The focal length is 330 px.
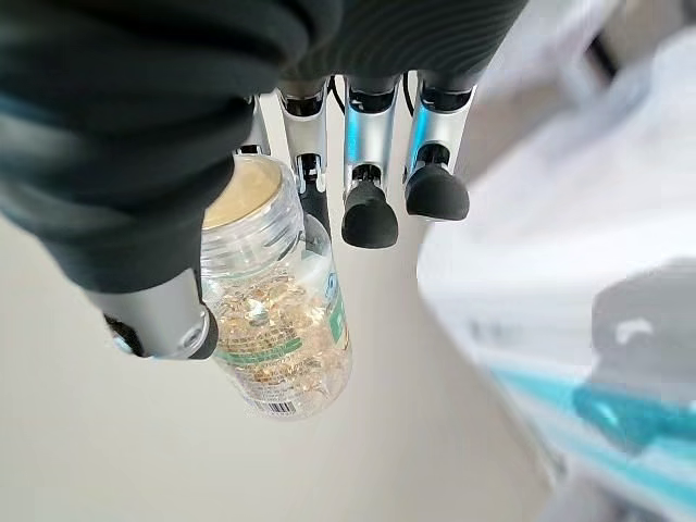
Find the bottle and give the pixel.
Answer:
(277, 321)

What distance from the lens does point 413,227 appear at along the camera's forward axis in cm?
68.2

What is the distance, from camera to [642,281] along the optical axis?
219 millimetres

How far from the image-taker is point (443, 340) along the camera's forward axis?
69.1 centimetres

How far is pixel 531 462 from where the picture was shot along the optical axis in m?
0.74

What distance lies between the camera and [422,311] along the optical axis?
681 mm

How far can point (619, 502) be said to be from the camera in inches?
16.58
